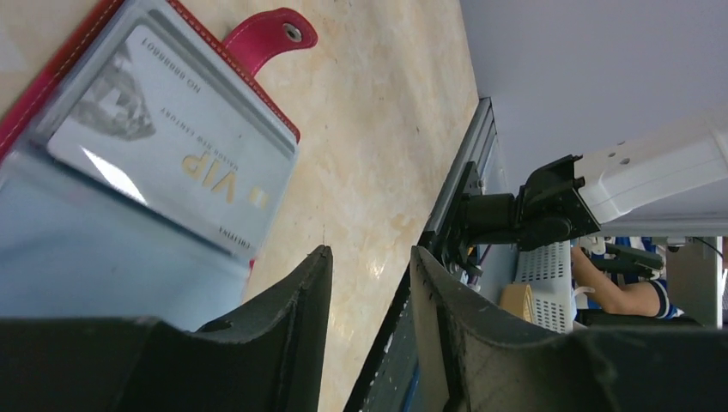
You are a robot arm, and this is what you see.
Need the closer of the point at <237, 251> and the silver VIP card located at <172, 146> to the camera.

the silver VIP card located at <172, 146>

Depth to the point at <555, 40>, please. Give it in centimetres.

59.5 cm

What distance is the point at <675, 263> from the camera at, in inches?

37.8 in

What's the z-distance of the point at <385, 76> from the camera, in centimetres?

32.2 cm

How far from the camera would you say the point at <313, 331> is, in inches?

3.7 in

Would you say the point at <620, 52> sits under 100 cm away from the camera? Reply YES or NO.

YES

